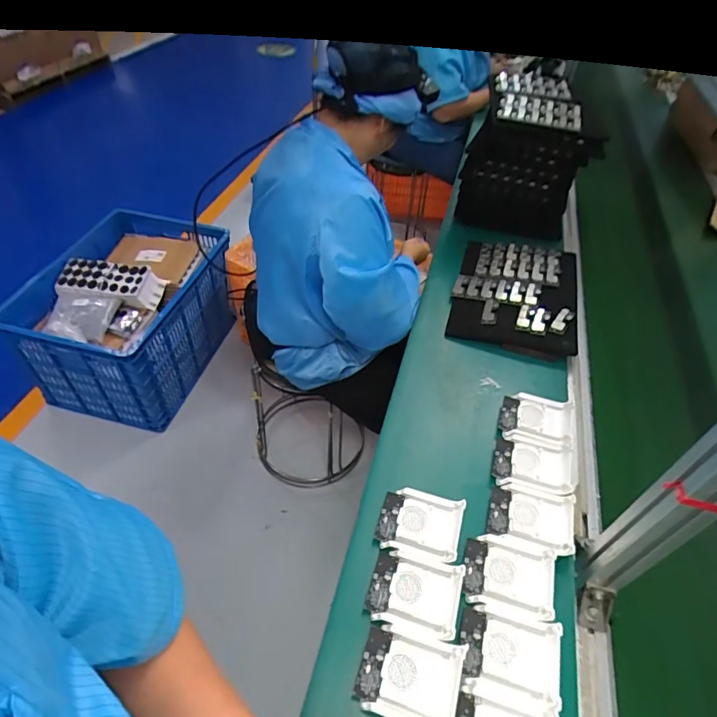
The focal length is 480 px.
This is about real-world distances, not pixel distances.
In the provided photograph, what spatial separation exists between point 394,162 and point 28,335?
1.674 m

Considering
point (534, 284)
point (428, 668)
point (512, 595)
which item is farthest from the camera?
point (534, 284)

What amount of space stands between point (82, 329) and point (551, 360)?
1.438 m

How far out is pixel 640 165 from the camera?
146.5 centimetres

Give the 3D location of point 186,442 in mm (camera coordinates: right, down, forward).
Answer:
(-617, 301, 1723)

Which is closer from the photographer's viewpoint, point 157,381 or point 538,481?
point 538,481

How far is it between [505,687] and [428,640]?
9.4 cm

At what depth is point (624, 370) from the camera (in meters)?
0.988

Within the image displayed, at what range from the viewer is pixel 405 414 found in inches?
32.65

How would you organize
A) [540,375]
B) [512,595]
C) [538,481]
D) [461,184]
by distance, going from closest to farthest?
[512,595]
[538,481]
[540,375]
[461,184]

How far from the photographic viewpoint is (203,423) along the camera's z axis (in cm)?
176.1

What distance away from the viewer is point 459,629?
1.890ft

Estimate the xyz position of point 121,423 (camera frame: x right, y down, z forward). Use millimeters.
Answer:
(-861, 234, 1740)

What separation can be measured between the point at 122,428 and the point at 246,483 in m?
0.525

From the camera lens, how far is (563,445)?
76.8cm

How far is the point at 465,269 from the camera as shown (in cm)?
112.6

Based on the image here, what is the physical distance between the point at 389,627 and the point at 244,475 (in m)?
1.132

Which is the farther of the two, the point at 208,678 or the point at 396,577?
the point at 396,577

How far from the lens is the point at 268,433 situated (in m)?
1.841

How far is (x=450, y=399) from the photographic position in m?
0.864

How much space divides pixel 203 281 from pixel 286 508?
942mm

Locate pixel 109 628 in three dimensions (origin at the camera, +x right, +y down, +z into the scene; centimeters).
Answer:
(-15.1, 16.4, 29.0)

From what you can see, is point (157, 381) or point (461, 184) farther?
point (157, 381)
